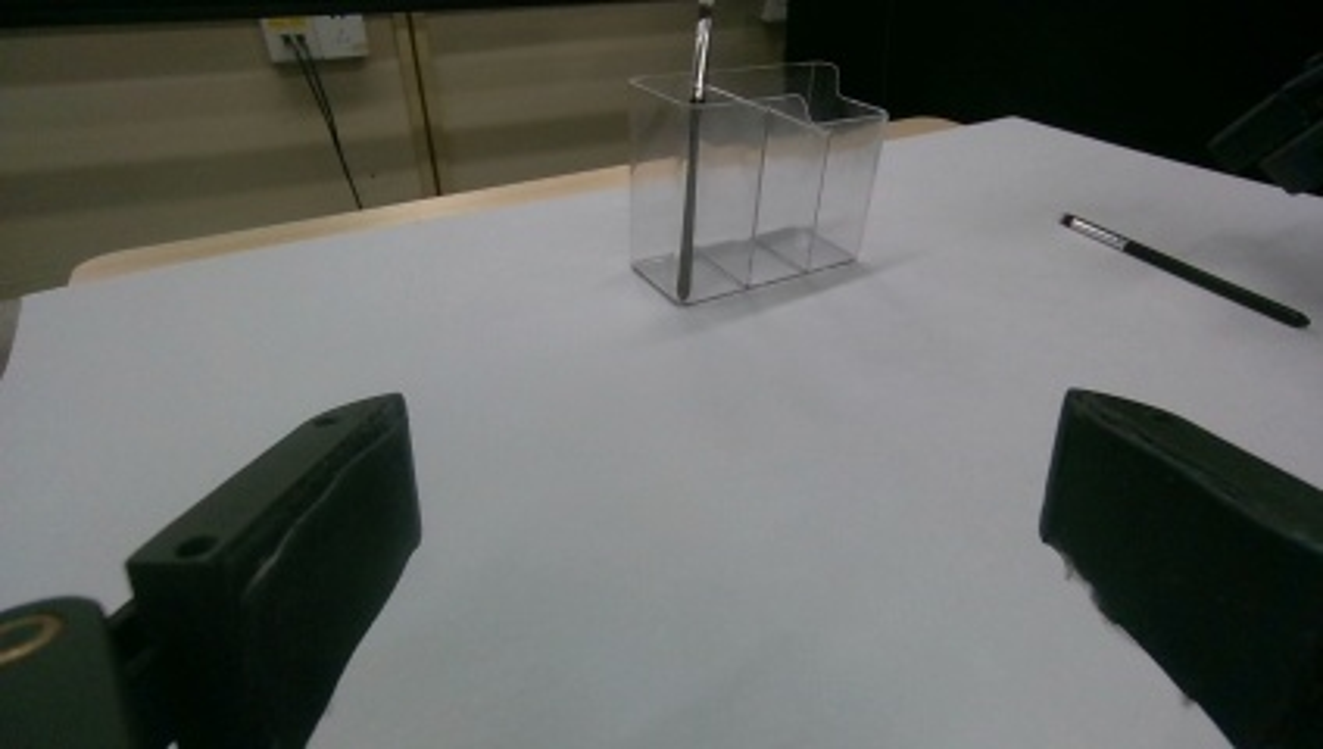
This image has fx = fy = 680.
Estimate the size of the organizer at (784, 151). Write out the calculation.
Actual span: about 13.2 cm
Edges: (631, 184), (872, 184)
Span in pixels = 872 - 631 = 241 px
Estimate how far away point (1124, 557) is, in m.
0.078
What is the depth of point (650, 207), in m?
0.345
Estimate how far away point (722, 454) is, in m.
0.259
